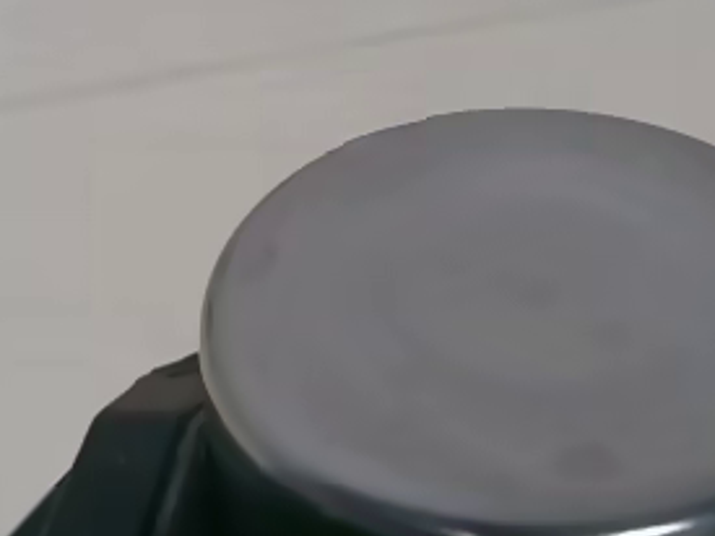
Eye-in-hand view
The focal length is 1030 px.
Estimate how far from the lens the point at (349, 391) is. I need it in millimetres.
about 65 millimetres
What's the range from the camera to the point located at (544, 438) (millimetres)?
about 62 millimetres
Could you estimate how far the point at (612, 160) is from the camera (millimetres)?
about 82 millimetres
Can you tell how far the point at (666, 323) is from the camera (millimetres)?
about 68 millimetres
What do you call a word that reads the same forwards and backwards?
A palindrome
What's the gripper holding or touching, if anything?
It's not clear, but a dark part that may be the gripper sits right up against a round grey-topped object.
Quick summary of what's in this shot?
A close-up of a round, flat grey surface with a shiny rim, with a dark angular part at the lower left and a pale surface with a faint line behind.
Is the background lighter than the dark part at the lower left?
Yes, the background is a pale off-white.
